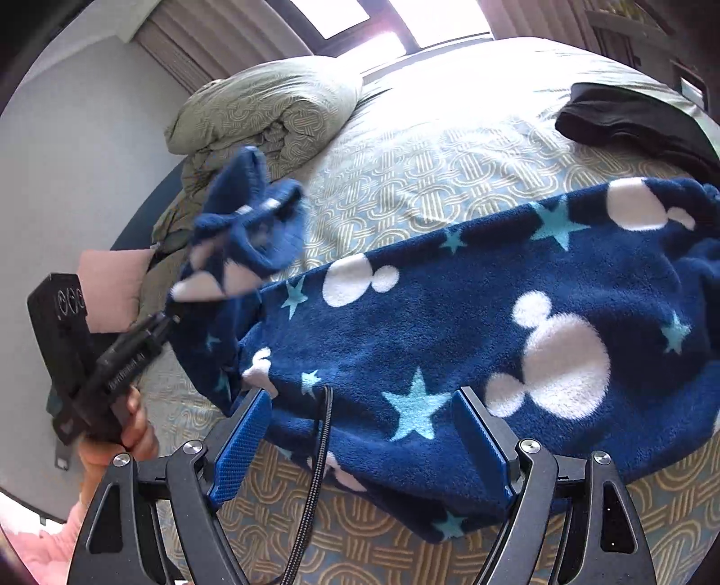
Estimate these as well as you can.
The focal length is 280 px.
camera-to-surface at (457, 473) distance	126 mm
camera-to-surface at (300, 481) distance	225 mm
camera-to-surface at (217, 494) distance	61 mm
